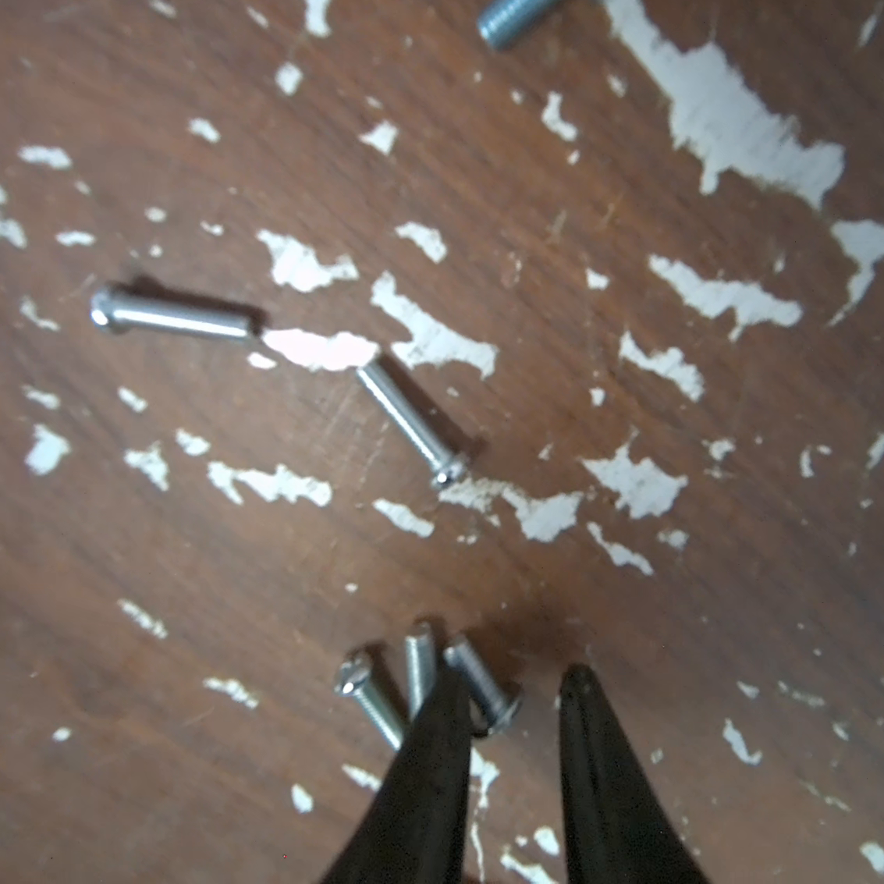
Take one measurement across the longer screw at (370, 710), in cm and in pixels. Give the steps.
Actual span ≈ 1.7 cm
Edges: (345, 659), (385, 740)
Apparent span = √((385 - 345)² + (740 - 659)²) = 90 px
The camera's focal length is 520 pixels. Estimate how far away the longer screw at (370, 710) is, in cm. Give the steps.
Depth = focal length · actual span / apparent span = 520 · 1.7 / 90 = 9.8 cm
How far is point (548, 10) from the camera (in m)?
0.071
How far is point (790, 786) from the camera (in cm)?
10.4
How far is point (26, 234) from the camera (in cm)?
8.3
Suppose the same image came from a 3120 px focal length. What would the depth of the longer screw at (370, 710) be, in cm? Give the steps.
Depth = focal length · actual span / apparent span = 3120 · 1.7 / 90 = 58.9 cm
